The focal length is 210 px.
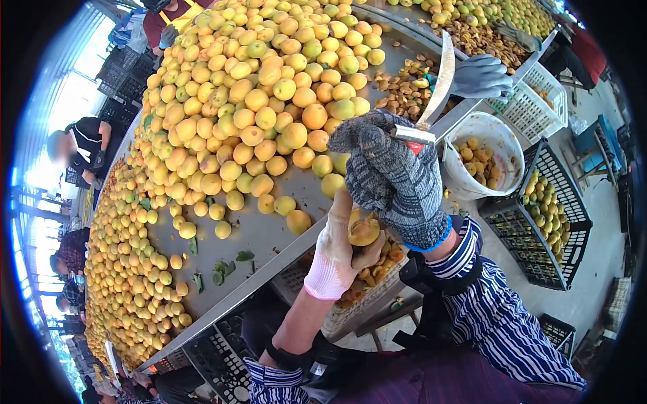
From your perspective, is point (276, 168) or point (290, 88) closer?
point (290, 88)

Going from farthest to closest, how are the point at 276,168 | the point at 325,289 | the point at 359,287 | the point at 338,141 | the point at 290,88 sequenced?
the point at 359,287, the point at 276,168, the point at 290,88, the point at 325,289, the point at 338,141

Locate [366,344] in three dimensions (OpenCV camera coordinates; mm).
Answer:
(149, 544, 693)

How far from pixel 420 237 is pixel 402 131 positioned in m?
0.098

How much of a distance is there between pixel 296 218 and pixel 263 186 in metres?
0.097

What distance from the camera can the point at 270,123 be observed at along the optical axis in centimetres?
35.4

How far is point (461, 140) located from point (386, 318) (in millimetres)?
735

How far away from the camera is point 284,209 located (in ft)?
1.234

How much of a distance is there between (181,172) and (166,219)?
0.209 meters

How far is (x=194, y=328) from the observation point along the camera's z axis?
362 millimetres

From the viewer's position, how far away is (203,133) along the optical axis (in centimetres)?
36.8

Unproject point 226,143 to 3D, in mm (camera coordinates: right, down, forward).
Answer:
(-240, -153, 425)

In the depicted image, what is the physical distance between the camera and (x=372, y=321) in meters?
0.687

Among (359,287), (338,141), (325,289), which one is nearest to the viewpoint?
(338,141)

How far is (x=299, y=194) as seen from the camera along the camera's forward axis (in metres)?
0.409

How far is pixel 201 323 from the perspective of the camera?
362 mm

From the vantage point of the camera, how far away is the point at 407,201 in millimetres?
137

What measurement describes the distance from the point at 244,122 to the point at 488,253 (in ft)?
3.050

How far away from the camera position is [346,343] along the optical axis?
70.9 centimetres

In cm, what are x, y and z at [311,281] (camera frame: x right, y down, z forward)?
(-2.1, 8.4, 23.0)

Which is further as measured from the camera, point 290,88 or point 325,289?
point 290,88

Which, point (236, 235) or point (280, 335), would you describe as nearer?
point (280, 335)

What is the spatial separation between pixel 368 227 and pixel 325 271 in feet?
0.231
